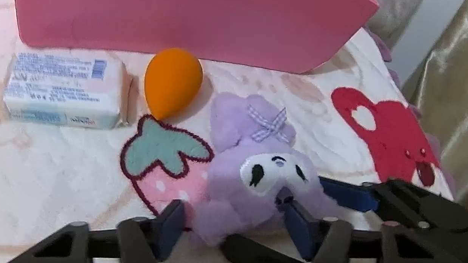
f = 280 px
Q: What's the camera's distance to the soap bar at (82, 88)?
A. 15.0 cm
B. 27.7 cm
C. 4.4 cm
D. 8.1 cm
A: A
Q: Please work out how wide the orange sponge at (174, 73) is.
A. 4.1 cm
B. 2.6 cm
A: A
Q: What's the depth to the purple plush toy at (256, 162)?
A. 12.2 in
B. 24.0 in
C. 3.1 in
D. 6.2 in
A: D
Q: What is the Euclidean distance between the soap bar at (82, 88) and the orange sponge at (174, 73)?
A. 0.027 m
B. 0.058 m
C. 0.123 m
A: B
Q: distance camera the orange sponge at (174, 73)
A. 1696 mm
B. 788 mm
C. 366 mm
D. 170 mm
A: D
